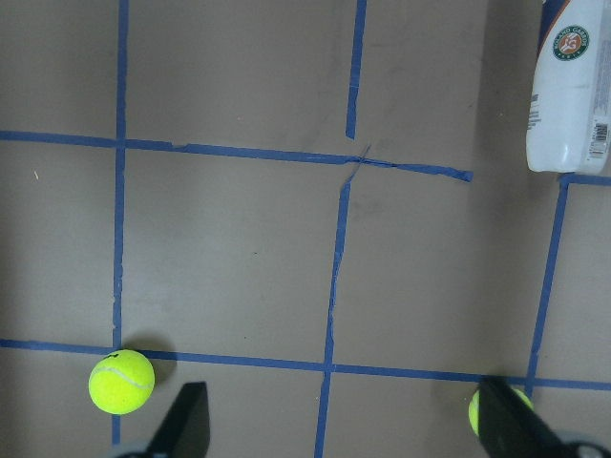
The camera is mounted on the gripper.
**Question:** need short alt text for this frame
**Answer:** Tennis balls on a blue-taped grid

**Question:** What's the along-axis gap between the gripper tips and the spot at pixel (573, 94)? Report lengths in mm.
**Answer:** approx. 260 millimeters

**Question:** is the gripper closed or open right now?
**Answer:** It's open, with its two dark fingers spread apart.

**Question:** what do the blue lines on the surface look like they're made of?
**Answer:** They look like strips of blue adhesive tape.

